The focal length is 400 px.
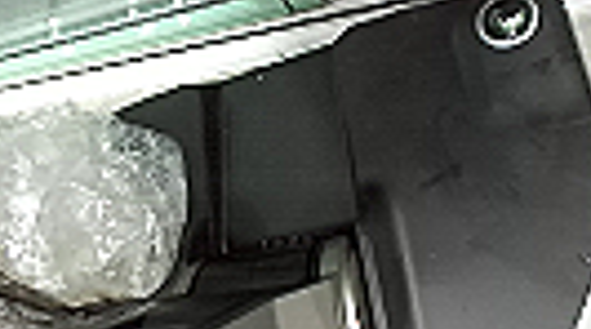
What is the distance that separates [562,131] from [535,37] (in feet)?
0.301

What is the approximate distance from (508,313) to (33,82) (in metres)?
1.167

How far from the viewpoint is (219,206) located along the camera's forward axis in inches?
19.82

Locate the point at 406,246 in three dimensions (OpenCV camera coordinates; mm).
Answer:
(106, 79, 378)

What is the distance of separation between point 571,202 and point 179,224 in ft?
1.301

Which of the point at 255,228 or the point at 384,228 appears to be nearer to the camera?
the point at 384,228

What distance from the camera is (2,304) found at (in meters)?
0.310

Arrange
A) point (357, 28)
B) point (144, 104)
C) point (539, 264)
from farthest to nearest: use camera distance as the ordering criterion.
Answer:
point (144, 104) > point (357, 28) > point (539, 264)

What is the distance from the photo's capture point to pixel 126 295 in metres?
0.397

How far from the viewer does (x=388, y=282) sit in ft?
1.191

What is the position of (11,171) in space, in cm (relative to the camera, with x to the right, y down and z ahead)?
(-23.9, 0.6, 34.4)

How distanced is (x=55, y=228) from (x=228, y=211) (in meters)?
0.201

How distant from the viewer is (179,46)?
87.2cm

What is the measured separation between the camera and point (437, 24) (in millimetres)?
412

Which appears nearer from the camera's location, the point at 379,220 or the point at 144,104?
the point at 379,220

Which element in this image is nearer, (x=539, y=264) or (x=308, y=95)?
(x=539, y=264)

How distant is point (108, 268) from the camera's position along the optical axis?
1.228 ft

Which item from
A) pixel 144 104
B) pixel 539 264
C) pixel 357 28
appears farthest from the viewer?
pixel 144 104

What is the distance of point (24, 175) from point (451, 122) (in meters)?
0.386

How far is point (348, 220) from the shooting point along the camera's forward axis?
0.431 m

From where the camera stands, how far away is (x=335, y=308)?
30.9 cm

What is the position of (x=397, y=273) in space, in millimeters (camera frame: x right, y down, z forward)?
(95, 102, 369)

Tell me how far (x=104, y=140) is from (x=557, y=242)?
1.438 feet
